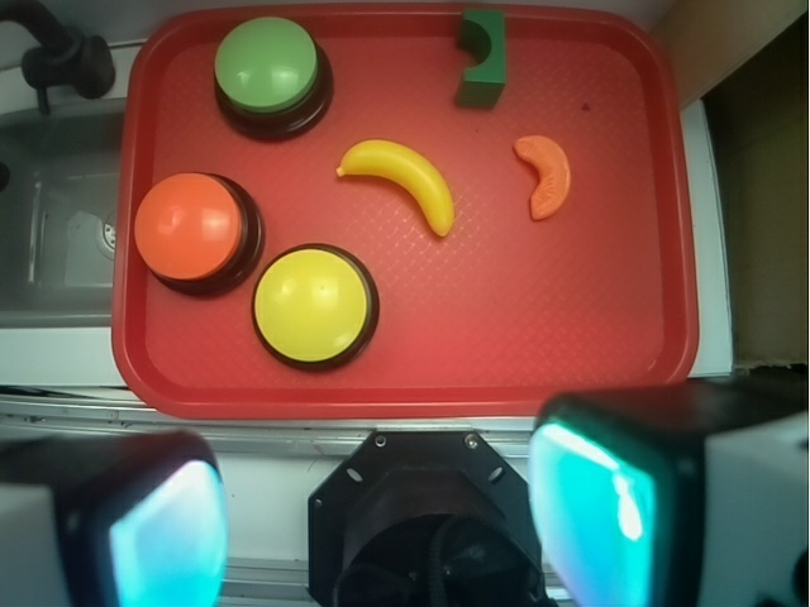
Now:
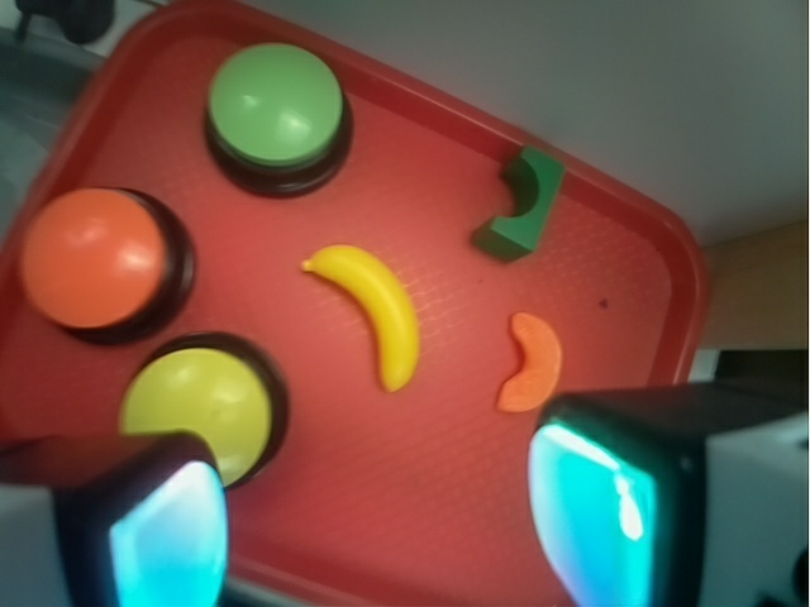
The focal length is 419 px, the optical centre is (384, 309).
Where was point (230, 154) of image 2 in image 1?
[247, 116]
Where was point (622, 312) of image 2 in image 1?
[603, 108]
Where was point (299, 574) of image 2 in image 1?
[434, 402]
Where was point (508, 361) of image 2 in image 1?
[525, 180]
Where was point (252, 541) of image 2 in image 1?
[388, 393]
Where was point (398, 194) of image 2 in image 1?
[384, 93]
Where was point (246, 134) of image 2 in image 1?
[255, 93]
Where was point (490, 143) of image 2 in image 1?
[437, 24]
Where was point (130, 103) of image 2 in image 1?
[159, 118]
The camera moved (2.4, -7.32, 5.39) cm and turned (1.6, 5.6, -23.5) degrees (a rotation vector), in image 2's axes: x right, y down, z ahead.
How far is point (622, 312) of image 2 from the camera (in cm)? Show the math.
In image 1: (603, 108)
Lens distortion: too large to triangulate
Depth by eye ≈ 26.8 cm
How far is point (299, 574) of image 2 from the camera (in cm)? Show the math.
In image 1: (434, 402)
Lens distortion: too large to triangulate
Depth by eye ≈ 21.9 cm
